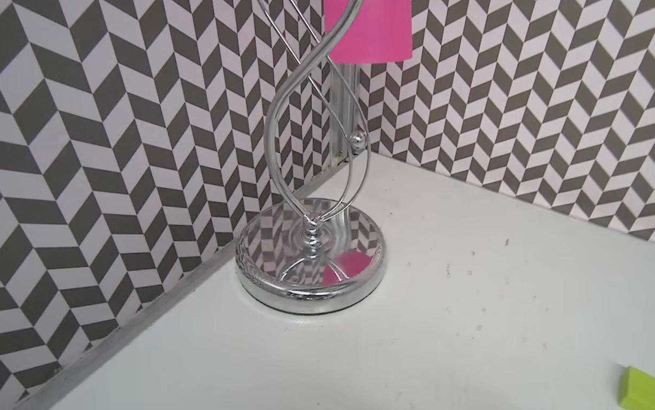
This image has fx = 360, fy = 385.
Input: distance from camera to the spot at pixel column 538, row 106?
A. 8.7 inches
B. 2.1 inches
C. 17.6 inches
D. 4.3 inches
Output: C
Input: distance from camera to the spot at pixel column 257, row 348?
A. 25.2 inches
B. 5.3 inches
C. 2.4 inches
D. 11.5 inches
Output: D
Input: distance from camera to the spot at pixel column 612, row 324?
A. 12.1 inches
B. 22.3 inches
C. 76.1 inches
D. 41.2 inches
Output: A
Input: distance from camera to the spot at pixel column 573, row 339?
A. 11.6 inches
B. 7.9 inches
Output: A
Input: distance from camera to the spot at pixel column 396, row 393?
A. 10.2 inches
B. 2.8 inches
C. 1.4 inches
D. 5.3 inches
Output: A
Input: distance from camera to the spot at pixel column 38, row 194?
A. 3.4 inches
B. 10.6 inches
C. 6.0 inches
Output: B
